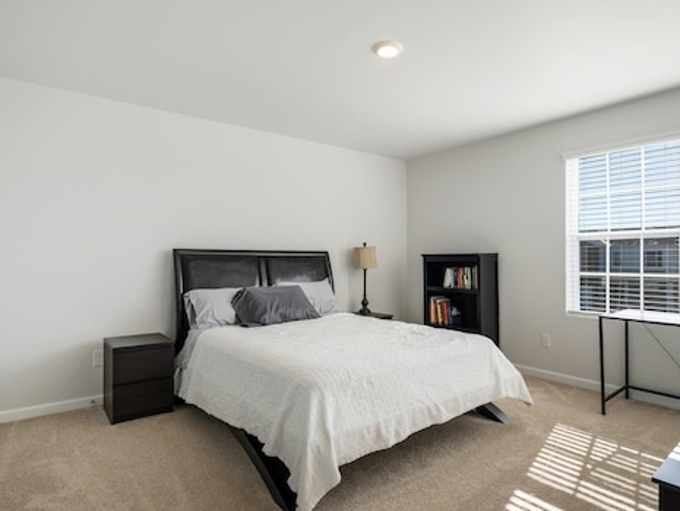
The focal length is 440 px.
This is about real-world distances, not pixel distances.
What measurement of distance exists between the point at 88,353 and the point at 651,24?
4.36m

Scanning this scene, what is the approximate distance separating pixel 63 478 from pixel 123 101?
2755mm

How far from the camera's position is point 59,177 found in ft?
11.5

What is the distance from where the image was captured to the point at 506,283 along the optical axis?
4.42 m

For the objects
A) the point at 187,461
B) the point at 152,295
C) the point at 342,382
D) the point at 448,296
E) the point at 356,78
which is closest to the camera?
the point at 342,382

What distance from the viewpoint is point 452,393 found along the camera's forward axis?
2.62m

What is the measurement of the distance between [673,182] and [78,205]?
4660 mm

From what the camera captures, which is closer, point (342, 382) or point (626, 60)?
point (342, 382)

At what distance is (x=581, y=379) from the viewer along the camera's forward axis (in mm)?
3817

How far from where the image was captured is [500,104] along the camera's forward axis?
11.9ft

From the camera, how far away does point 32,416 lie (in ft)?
11.0

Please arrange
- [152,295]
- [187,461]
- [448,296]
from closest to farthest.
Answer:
[187,461]
[152,295]
[448,296]

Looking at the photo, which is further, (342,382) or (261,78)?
(261,78)

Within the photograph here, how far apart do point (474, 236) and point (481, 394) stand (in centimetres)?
231

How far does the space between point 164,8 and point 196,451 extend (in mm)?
2480

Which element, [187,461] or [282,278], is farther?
[282,278]

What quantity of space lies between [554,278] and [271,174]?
2.93 metres

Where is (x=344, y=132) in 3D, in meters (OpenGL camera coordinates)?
(0.06, 1.25, -4.52)

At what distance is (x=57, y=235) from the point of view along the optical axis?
3486 mm

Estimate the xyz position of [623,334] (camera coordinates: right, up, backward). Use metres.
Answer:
(2.38, -0.66, -3.56)

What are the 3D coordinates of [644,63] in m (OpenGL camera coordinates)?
(2.00, 1.26, -2.79)

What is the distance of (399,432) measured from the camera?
91.3 inches

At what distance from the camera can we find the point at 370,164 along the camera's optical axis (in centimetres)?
534
